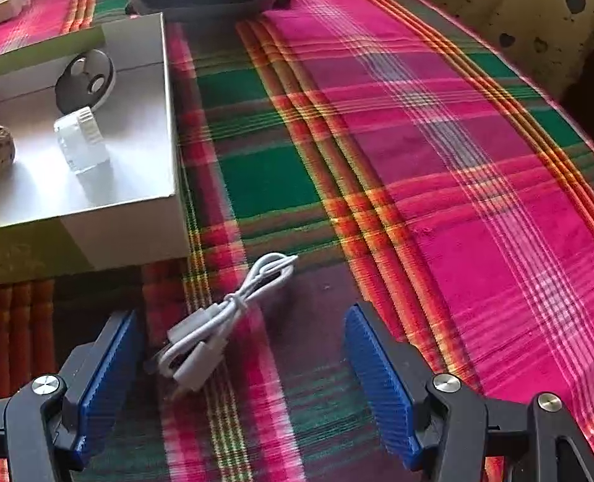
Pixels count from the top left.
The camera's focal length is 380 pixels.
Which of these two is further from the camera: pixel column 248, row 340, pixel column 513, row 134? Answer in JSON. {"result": "pixel column 513, row 134"}
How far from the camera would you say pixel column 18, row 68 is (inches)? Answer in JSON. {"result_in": 6.7}
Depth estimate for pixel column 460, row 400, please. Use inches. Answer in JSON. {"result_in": 3.0}
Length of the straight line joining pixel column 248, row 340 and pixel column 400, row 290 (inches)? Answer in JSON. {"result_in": 2.3}
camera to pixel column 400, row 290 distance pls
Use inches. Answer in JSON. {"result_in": 5.4}
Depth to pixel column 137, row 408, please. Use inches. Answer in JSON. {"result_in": 4.1}
